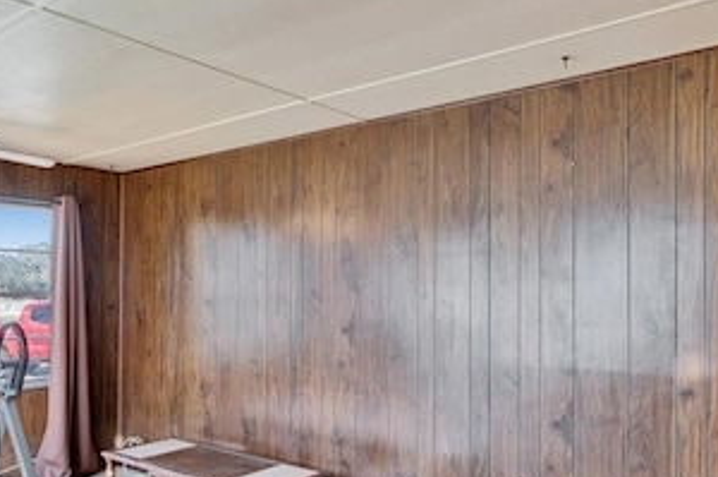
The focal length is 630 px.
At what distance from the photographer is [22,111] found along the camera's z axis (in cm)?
369

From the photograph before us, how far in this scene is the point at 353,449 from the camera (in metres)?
3.69

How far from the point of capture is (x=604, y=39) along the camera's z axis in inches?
98.1

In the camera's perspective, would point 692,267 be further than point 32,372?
No

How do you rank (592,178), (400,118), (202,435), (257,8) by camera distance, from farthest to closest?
1. (202,435)
2. (400,118)
3. (592,178)
4. (257,8)

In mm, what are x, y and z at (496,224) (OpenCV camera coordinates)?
(712, -62, 3155)

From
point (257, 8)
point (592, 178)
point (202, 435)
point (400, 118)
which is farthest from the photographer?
point (202, 435)

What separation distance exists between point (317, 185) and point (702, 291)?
234 cm

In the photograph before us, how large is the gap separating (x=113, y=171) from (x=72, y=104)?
206 centimetres

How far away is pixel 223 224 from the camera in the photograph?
15.1 feet

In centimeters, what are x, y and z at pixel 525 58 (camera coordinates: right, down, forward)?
(73, -76, 272)

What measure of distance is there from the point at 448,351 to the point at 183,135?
2.24 m

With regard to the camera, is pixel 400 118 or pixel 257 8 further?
pixel 400 118

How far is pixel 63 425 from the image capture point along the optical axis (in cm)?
480

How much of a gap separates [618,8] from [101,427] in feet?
16.0

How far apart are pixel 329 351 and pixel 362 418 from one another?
47 centimetres

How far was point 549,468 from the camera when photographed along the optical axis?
112 inches

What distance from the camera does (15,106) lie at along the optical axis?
3.59m

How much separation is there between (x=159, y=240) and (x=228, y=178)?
0.97m

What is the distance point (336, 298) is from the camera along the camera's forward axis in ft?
12.7

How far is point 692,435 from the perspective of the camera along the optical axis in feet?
8.03

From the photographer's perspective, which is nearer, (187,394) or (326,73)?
(326,73)

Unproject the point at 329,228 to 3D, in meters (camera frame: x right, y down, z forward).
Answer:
(-0.16, -0.04, 3.93)
